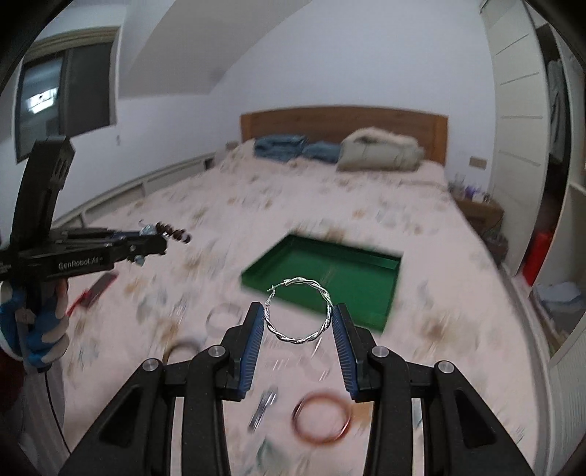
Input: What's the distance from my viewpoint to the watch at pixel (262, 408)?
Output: 24.7 centimetres
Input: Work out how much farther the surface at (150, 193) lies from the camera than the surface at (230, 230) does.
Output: 97.7 centimetres
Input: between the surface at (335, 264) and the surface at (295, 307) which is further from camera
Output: the surface at (335, 264)
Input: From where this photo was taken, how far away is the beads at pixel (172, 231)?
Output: 19.1 centimetres
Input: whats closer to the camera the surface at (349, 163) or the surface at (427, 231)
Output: the surface at (427, 231)
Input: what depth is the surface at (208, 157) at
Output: 223.3 centimetres
